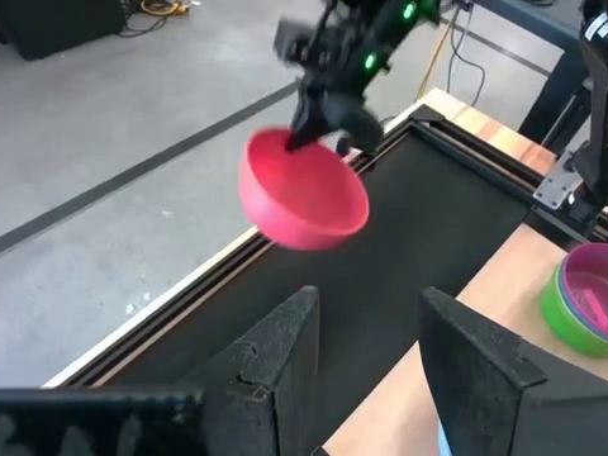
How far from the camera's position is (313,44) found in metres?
0.39

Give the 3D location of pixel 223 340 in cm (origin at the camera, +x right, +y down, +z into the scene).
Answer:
(-10.9, 15.4, 56.9)

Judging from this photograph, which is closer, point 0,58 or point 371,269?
point 371,269

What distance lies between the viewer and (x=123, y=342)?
0.55 meters

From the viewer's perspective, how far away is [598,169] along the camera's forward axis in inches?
21.68

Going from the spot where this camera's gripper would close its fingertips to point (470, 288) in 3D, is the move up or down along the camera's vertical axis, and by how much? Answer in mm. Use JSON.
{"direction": "down", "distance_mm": 51}

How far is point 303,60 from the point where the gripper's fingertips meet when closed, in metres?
0.35

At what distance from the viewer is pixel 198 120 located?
6.902ft

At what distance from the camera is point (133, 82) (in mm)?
2248

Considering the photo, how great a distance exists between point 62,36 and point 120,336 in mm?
2387

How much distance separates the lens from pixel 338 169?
475 mm

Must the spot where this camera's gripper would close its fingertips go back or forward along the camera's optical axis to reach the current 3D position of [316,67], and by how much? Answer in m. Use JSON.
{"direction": "forward", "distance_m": 0.311}

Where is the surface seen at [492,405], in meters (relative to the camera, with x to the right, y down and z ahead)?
(0.031, 0.029, 0.065)

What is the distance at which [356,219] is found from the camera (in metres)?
0.42

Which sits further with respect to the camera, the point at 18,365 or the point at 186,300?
the point at 18,365

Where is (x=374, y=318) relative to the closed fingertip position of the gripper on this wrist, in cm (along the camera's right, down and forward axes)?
(8.7, 11.4, 49.2)

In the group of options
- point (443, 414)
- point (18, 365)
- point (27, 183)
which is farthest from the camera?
point (27, 183)

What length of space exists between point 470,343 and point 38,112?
2.43m

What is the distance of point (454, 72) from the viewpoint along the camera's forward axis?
2.45 metres

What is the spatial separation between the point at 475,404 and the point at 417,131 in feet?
2.79

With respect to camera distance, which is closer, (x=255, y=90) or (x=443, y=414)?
(x=443, y=414)

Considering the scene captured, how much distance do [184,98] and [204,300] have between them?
185.1 cm

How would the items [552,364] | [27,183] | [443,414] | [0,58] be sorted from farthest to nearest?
[0,58] → [27,183] → [443,414] → [552,364]

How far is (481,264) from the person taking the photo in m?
0.67

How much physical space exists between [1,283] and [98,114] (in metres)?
0.96

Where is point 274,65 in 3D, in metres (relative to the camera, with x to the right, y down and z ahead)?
(-0.172, -0.969, 2.463)

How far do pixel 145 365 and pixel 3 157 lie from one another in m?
1.77
